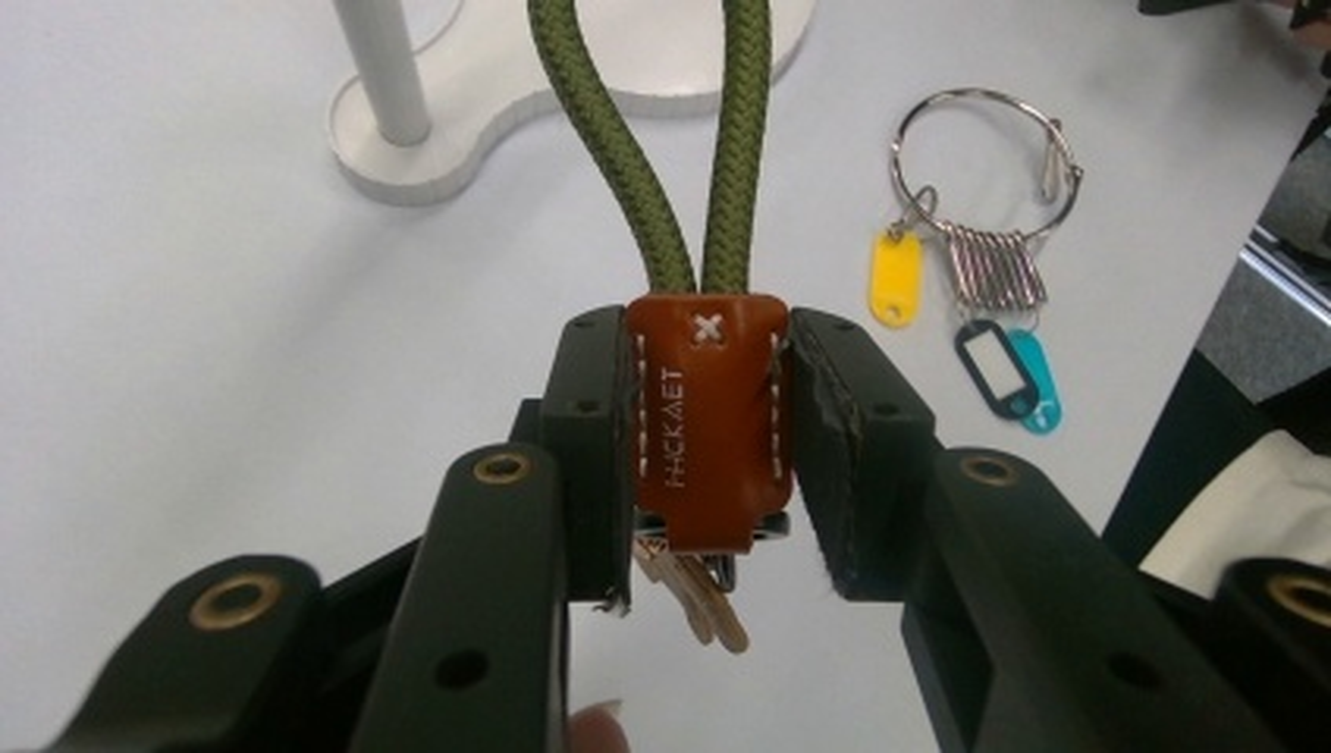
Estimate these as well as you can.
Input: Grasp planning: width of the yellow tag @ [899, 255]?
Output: 2.3 cm
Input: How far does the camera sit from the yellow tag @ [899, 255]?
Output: 30.5 cm
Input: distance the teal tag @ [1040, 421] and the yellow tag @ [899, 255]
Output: 9.6 cm
